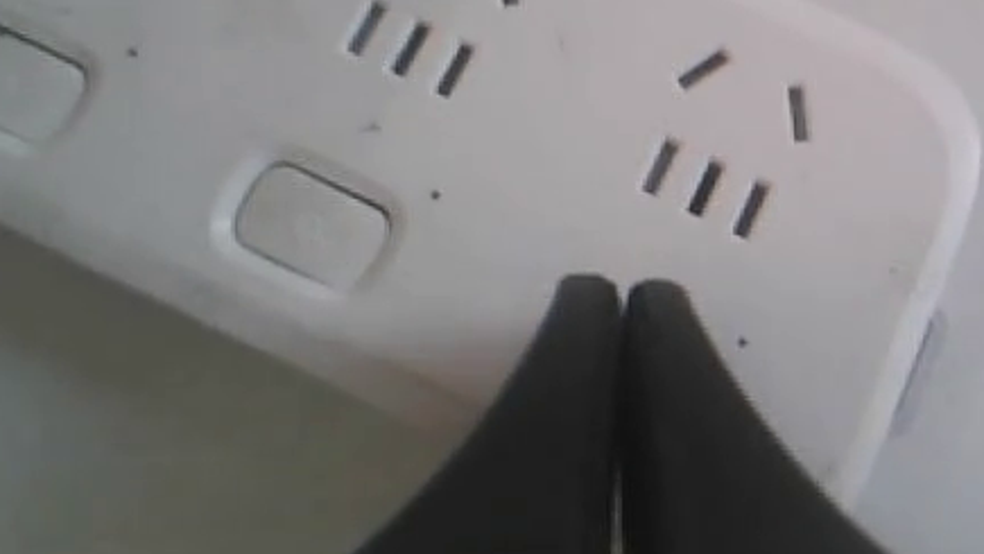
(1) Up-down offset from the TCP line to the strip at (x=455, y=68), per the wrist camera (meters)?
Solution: Offset is 0.029 m up.
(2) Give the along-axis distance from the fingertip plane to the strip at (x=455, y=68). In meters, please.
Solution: 0.033 m more.
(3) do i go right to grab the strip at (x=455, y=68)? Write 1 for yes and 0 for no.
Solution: 0
